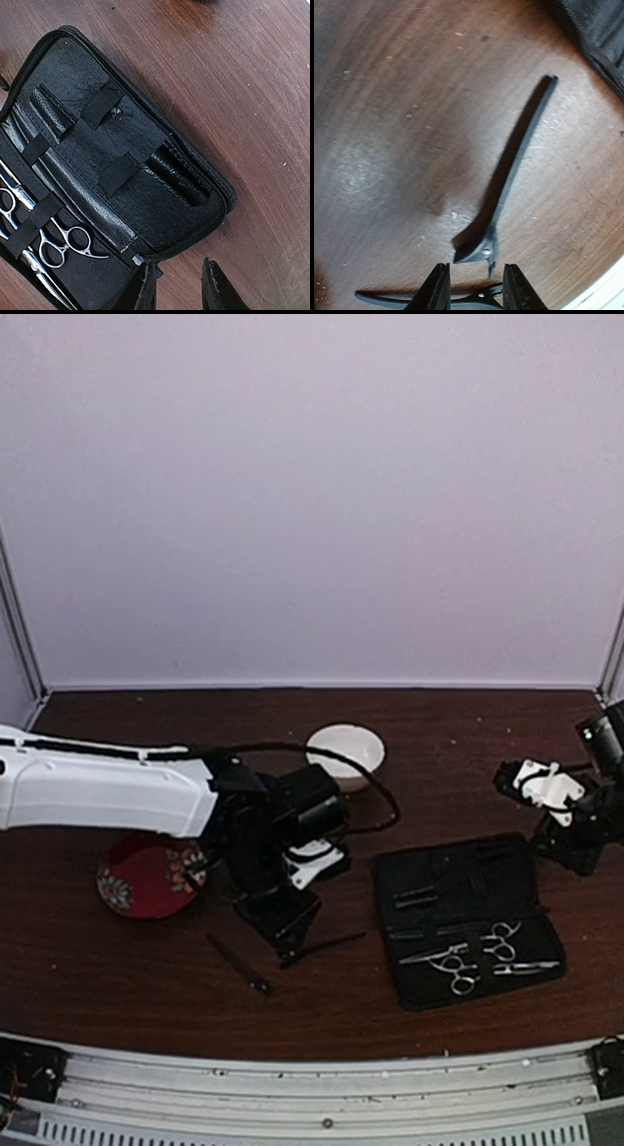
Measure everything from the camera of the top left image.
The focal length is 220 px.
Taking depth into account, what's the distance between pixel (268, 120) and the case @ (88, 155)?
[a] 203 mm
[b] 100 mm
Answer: [a] 203 mm
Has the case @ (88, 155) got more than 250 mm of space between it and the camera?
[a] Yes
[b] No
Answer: [b] No
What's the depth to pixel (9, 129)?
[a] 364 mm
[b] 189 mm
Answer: [b] 189 mm
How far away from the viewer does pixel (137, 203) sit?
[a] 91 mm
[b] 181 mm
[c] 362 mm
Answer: [b] 181 mm
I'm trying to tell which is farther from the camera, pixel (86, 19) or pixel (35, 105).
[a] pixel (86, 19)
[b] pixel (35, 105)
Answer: [a] pixel (86, 19)
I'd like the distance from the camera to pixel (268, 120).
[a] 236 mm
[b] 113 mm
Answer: [a] 236 mm
